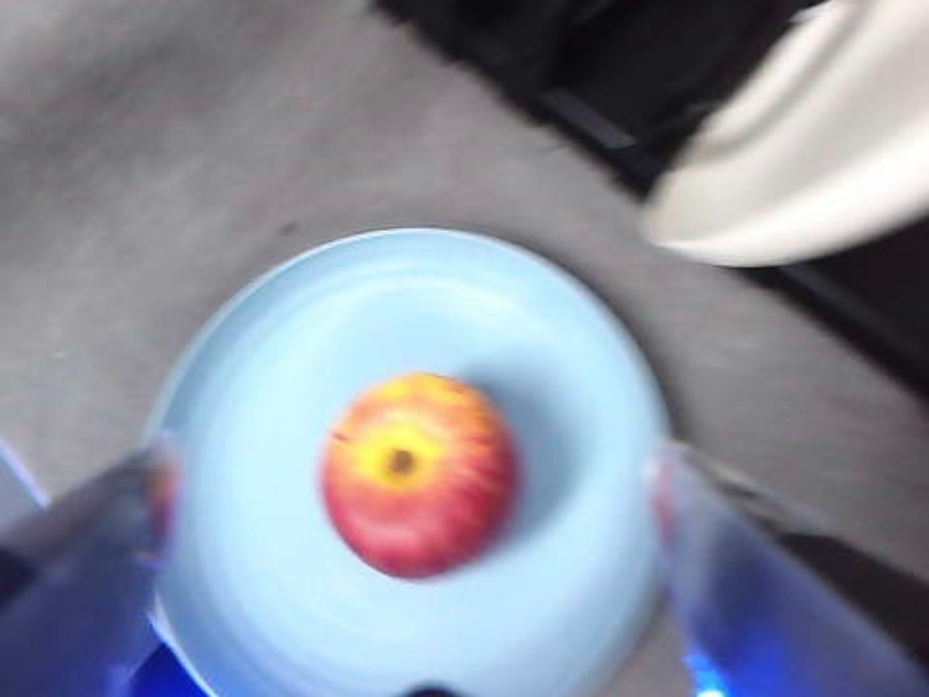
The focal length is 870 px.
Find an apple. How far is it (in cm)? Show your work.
Location: (417, 467)
Endpoints: (376, 385), (464, 562)
Size in the image = √((464 - 376)² + (562 - 385)²) = 198 px
Physical size ≈ 6.4 cm
Depth = focal length × physical size / size in the image = 870 × 6.4 / 198 = 28.1 cm
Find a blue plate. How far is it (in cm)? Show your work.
Location: (297, 636)
Endpoints: (400, 230), (420, 685)
Size in the image = √((420 - 400)² + (685 - 230)²) = 455 px
Physical size ≈ 17.3 cm
Depth = focal length × physical size / size in the image = 870 × 17.3 / 455 = 33.1 cm
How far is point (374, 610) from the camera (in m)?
0.333
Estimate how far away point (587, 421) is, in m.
0.336
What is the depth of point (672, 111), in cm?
36.4
